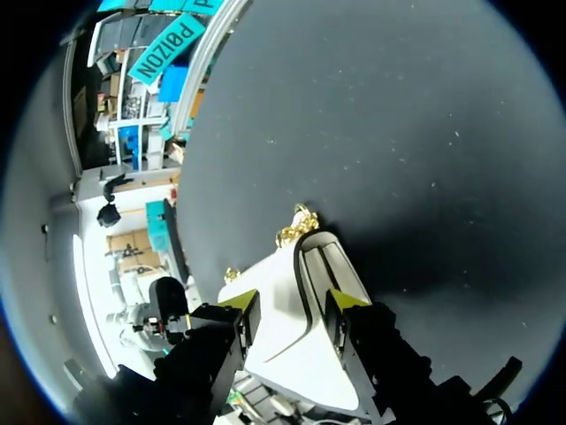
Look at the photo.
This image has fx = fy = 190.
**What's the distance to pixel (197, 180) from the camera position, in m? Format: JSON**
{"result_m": 0.391}

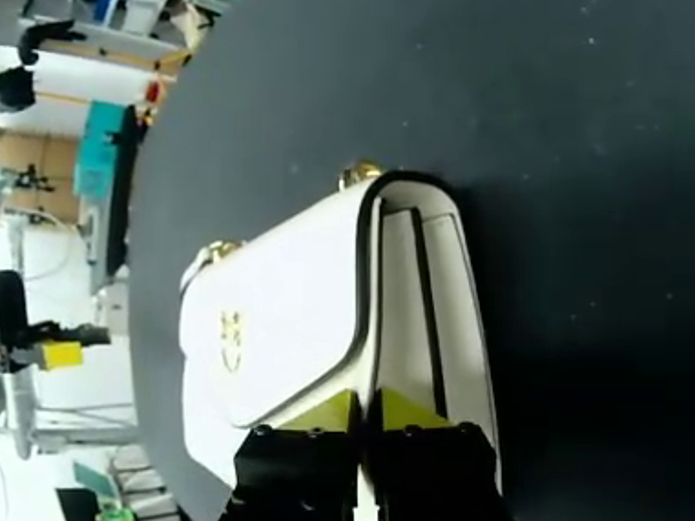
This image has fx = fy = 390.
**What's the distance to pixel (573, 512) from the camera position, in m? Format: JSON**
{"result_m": 0.101}

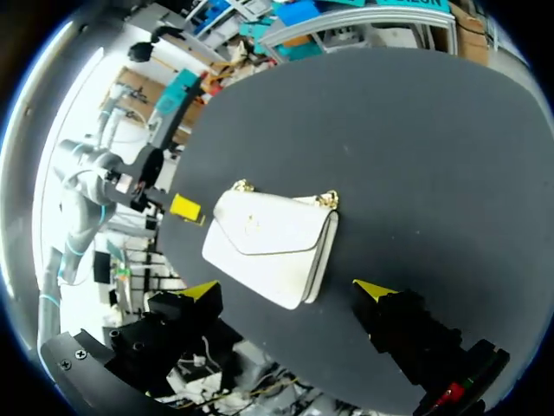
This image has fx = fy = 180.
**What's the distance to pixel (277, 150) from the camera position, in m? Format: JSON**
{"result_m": 0.338}

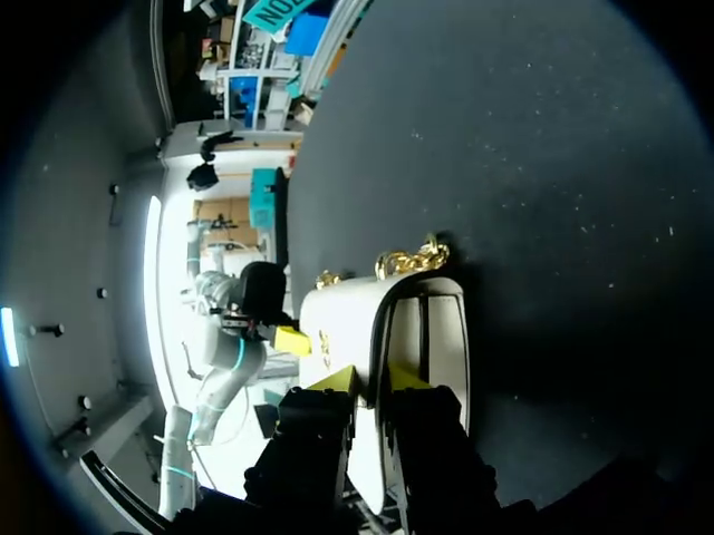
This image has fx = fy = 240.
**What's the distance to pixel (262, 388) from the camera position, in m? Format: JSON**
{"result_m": 1.810}

